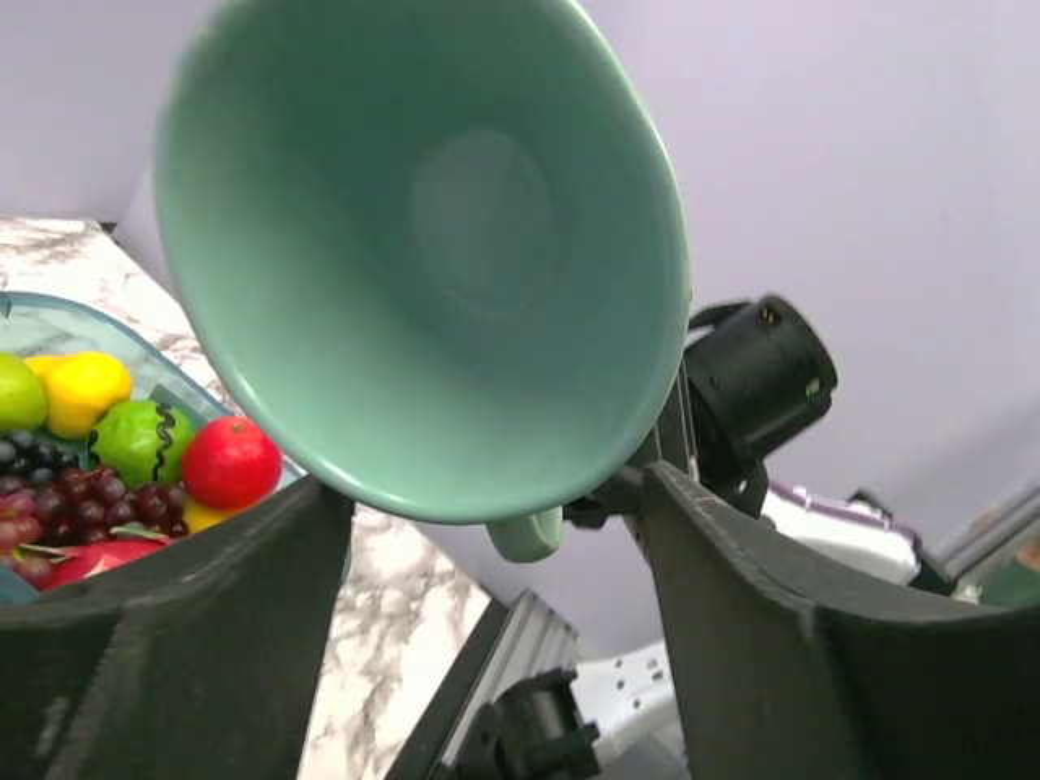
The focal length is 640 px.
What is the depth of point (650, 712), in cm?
48.3
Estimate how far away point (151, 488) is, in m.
0.494
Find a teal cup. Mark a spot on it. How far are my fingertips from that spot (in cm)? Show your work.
Where the fingertips would meet: pixel (496, 478), depth ≈ 14.9 cm
Teal cup: pixel (416, 199), depth ≈ 13.2 cm
Ahead = object depth − fingertip depth = 13.2 − 14.9 = -1.7 cm
Right of the fingertips ≈ -1.6 cm
Down from the fingertips ≈ -6.0 cm
Total distance = √(ahead² + right² + down²) = √((-1.7)² + (-1.6)² + (-6.0)²) = 6.4 cm
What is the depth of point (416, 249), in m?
0.137
